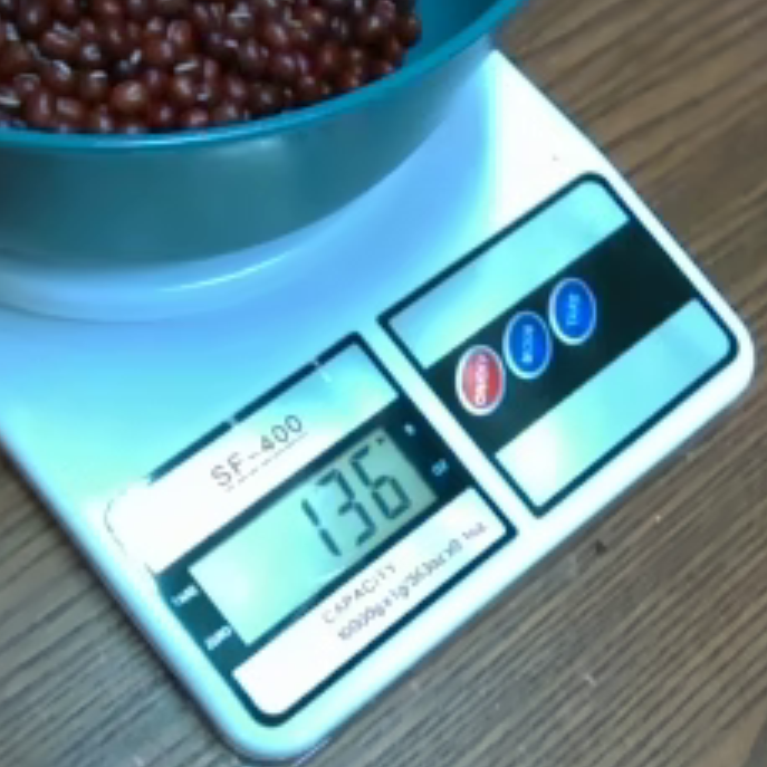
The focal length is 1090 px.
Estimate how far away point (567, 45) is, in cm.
29.4
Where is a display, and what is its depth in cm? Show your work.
Position in the image: (333, 517)
Edge pixels: (217, 605), (410, 460)
Apparent size = √((410 - 217)² + (605 - 460)²) = 241 px
Real size ≈ 5.1 cm
Depth = focal length · real size / apparent size = 1090 · 5.1 / 241 = 23.1 cm
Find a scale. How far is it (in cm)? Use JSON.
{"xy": [319, 423], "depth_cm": 22.9}
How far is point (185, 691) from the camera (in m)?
0.228
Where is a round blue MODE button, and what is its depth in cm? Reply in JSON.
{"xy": [571, 296], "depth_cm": 24.6}
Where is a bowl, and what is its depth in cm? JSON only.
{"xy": [118, 199], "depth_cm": 16.9}
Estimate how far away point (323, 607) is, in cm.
22.0
